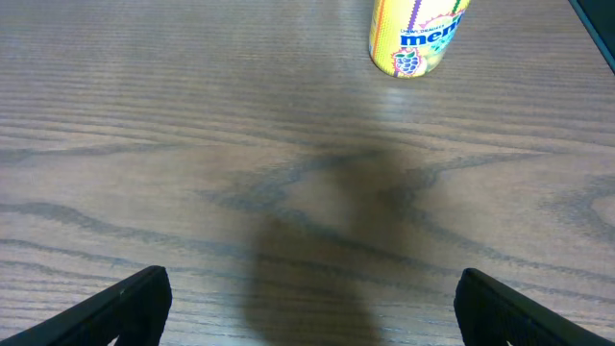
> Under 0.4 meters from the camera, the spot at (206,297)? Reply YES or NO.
YES
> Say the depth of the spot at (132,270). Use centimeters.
19.5
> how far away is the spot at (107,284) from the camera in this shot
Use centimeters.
19.3
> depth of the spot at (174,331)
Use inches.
7.2
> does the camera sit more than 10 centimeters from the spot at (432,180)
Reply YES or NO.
YES
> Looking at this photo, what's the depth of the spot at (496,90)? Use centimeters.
22.6
